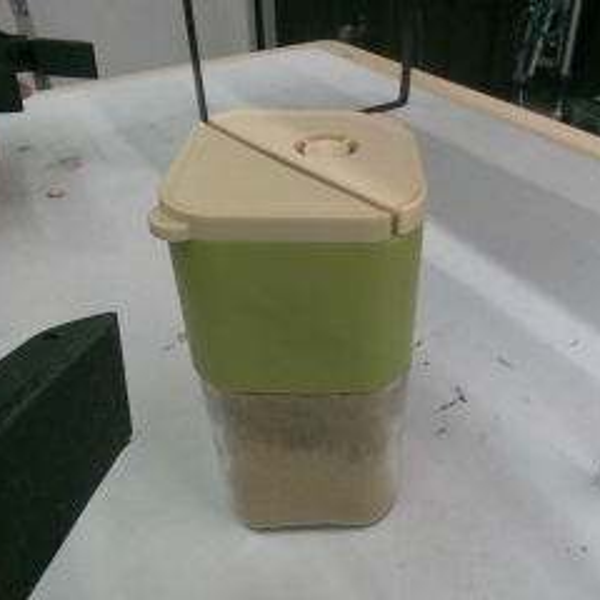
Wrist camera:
Operator: Tell me how wide the container at (286, 218) is. In millimetres, please.
Robot: 55 mm.
Operator: What is the real-world size of the container at (286, 218) at its longest in millimetres?
Robot: 131 mm.
Operator: What's the camera's distance to the white lid at (278, 176) in millimetres?
Robot: 124 mm.
